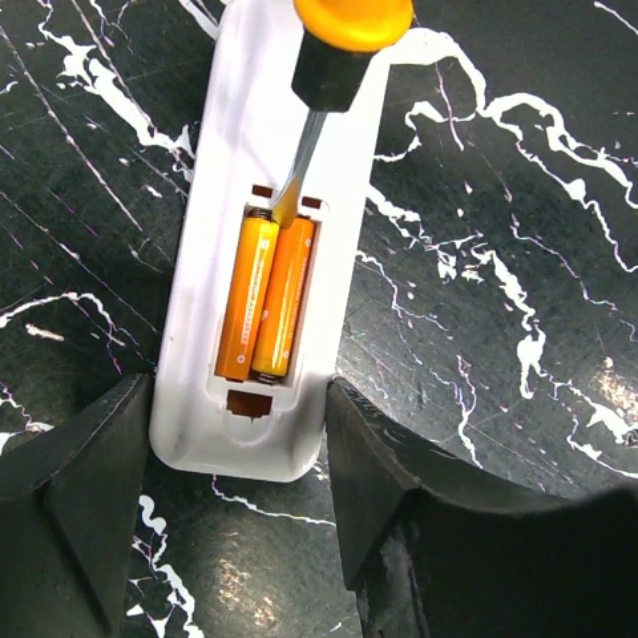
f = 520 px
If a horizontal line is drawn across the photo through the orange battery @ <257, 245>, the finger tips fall below it.
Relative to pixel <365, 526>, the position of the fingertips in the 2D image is higher.
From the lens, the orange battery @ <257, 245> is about 135 millimetres away.
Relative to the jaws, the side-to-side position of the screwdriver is 18 millimetres to the right.
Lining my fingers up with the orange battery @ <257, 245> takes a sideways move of 6 millimetres to the right.
